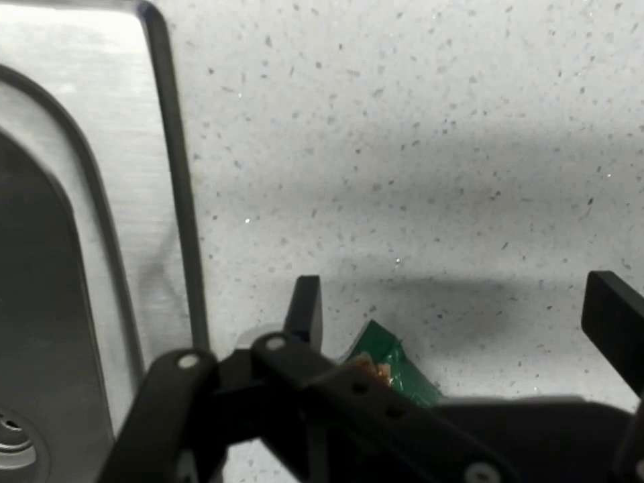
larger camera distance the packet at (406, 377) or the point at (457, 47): packet at (406, 377)
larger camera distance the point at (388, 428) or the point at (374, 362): point at (374, 362)
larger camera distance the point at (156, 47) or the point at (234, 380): point at (156, 47)
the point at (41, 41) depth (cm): 18
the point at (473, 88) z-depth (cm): 19
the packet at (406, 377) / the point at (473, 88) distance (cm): 13
